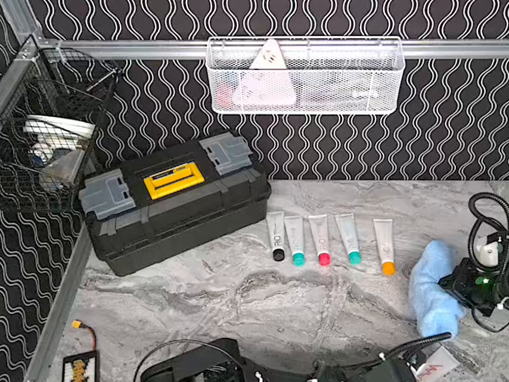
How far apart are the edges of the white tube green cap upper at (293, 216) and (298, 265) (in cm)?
14.5
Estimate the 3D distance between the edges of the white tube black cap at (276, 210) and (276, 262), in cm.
15.4
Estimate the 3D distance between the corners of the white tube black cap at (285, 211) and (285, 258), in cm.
14.4
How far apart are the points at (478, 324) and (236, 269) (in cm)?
55.1
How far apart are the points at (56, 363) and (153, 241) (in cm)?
31.2
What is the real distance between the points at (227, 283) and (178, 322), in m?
0.14
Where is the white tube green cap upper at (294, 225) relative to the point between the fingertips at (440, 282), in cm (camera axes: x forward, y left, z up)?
23.9, 28.5, 11.3
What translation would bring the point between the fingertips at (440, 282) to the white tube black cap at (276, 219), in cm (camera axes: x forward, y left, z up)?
25.3, 33.0, 13.0
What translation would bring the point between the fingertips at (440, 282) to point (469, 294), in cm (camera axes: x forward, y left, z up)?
-11.0, -1.4, -0.9
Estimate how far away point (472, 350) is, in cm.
93.0
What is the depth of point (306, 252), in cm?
108.4
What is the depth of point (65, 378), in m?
0.87
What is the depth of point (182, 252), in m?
1.07
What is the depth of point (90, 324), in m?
0.97
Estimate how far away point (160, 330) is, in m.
0.95
